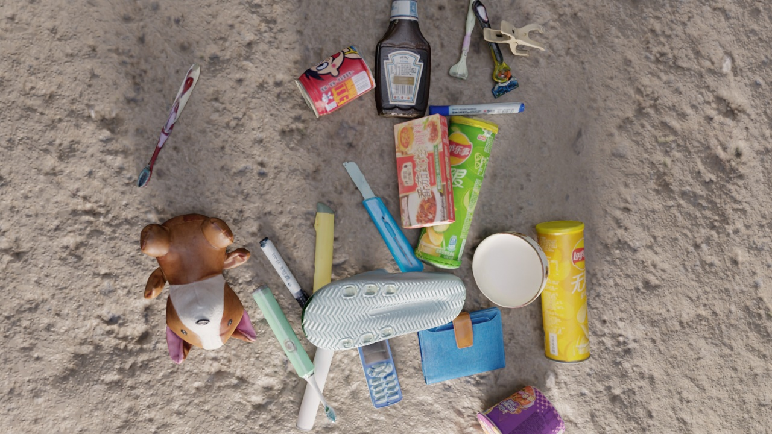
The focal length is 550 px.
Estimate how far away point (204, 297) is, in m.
0.680
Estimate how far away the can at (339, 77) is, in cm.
76.3
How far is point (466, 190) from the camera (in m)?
0.771
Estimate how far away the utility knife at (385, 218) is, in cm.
82.2
